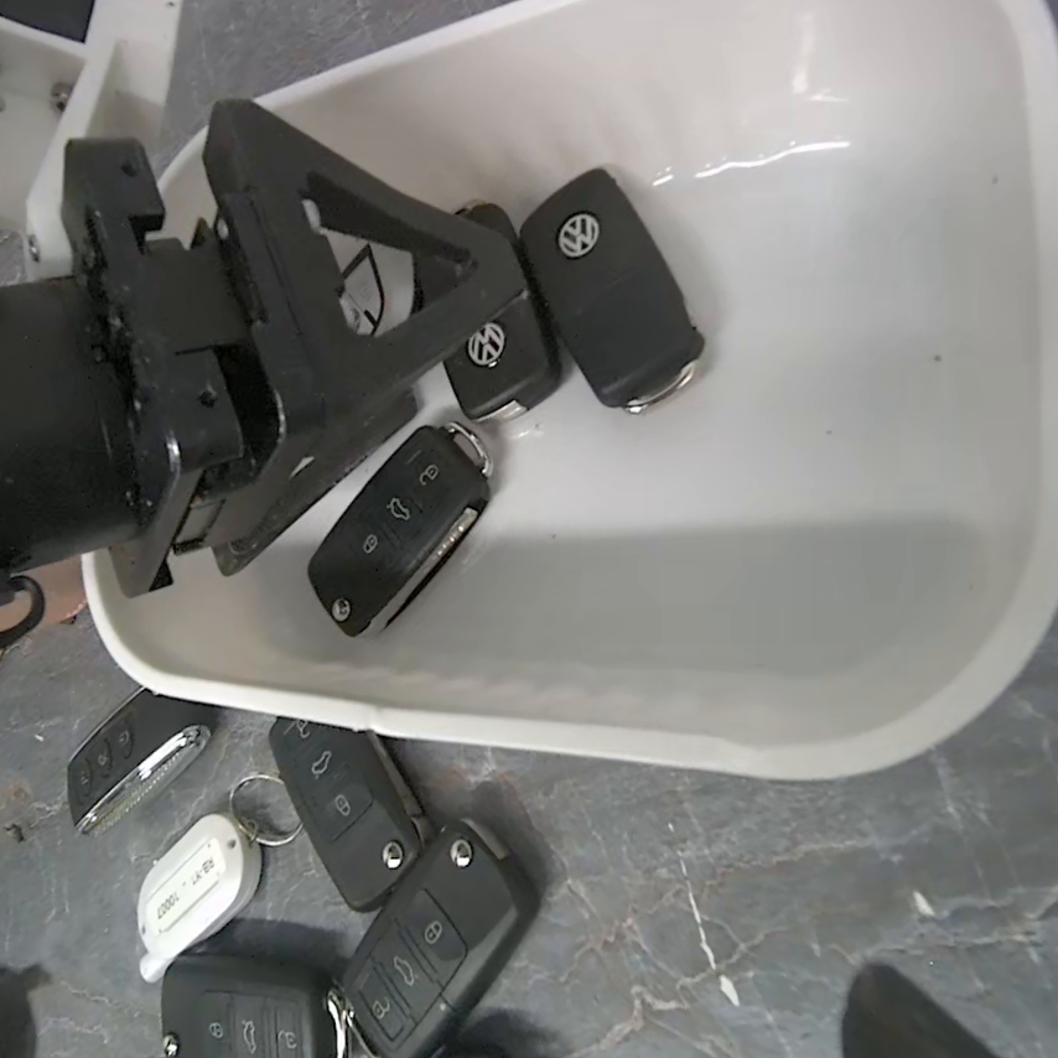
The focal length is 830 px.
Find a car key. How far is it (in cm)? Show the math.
Position in the image: (451, 926)
Edges: (364, 1046), (505, 851)
Apparent span = sqrt((505 - 364)^2 + (1046 - 851)^2) = 241 px
True span ≈ 6.7 cm
Depth = focal length * true span / apparent span = 830 * 6.7 / 241 = 23.1 cm
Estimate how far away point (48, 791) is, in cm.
34.3
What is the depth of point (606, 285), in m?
0.230
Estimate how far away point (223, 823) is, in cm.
27.8
